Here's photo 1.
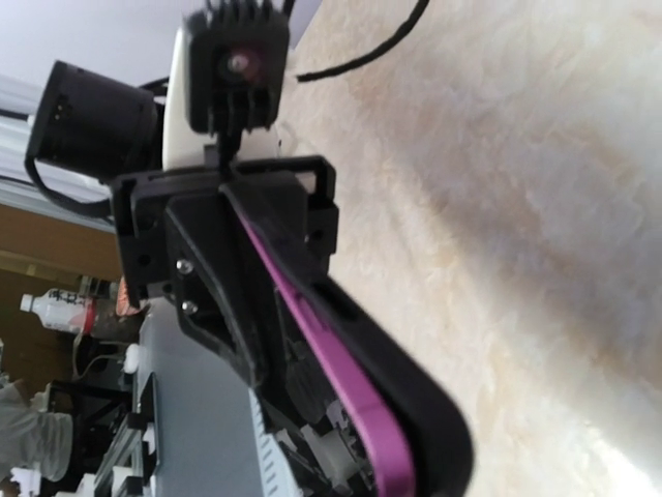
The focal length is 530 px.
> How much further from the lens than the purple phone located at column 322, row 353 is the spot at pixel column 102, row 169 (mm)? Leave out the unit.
152
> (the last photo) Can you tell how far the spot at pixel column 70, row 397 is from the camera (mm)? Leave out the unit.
3144
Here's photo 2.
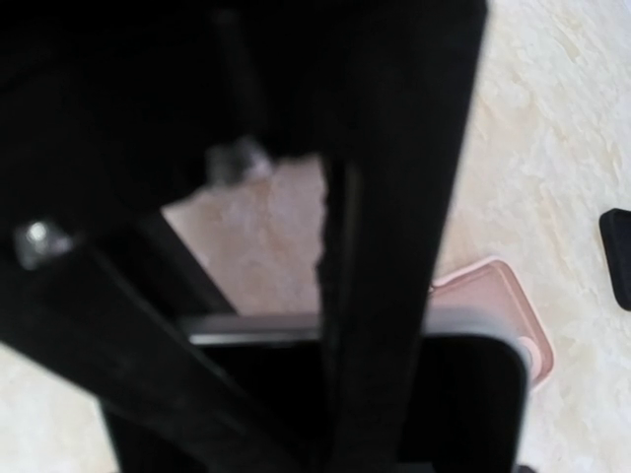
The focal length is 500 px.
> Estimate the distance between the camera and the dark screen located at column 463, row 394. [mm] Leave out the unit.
73
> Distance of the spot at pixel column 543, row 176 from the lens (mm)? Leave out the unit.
326
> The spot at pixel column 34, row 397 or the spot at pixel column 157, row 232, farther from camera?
spot at pixel column 34, row 397
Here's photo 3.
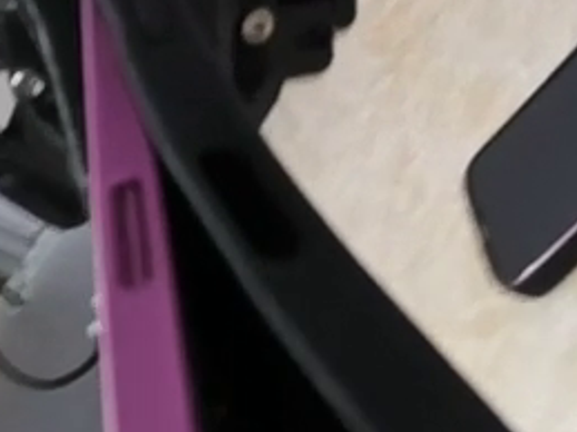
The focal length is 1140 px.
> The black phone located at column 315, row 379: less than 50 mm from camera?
No.
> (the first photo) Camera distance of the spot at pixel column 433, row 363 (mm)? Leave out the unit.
296
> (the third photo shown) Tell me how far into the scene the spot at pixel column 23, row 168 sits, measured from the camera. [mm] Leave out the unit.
611
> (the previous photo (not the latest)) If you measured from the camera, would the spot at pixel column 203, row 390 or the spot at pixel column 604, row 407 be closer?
spot at pixel column 203, row 390
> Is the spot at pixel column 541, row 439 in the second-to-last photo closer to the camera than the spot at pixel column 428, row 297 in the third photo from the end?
Yes.
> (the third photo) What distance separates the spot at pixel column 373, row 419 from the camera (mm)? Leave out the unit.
90
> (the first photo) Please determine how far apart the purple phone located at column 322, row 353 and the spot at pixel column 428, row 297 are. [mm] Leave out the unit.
211
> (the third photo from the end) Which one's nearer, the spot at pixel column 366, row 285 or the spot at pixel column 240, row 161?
spot at pixel column 240, row 161
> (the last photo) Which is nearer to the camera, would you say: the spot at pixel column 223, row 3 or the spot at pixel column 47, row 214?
spot at pixel column 223, row 3
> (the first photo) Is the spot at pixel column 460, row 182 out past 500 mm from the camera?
No.
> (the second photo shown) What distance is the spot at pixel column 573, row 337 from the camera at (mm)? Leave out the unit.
286
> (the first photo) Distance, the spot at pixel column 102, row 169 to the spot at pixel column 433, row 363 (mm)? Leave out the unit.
212
